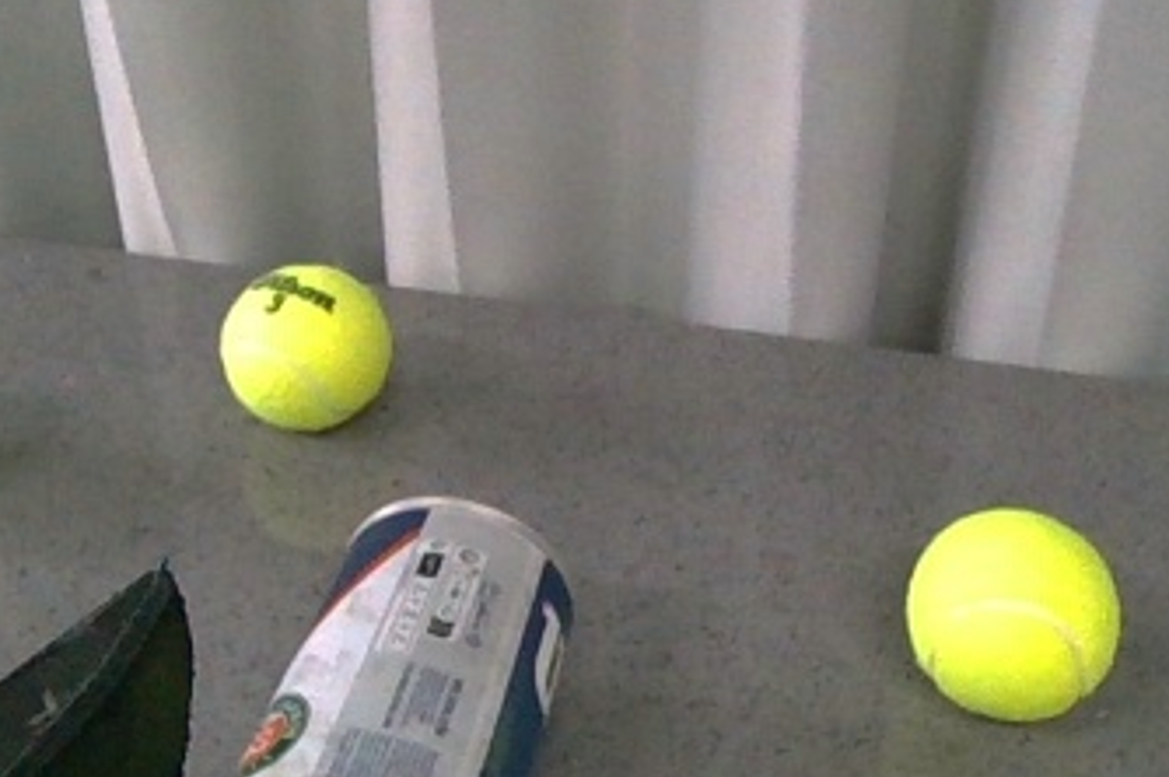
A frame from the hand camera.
1. Which side of the image, right or left, is nearer to the yellow tennis ball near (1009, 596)?
Right
2. Splitting the image down the middle, would the right piece hold more or less of the yellow tennis ball than the left piece?
More
